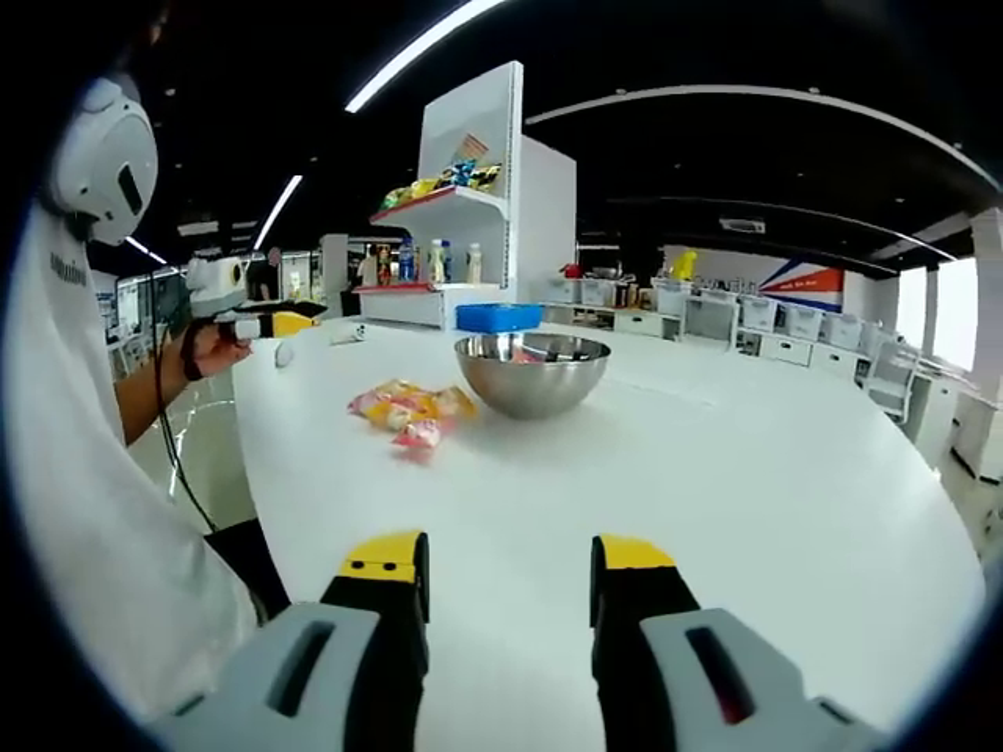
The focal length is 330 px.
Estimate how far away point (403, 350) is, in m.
0.826
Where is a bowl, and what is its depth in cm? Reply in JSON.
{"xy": [530, 376], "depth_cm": 33.9}
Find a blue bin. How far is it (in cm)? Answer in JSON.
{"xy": [486, 317], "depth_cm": 108.3}
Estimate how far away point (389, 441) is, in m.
0.349
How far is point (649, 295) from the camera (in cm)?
254.8
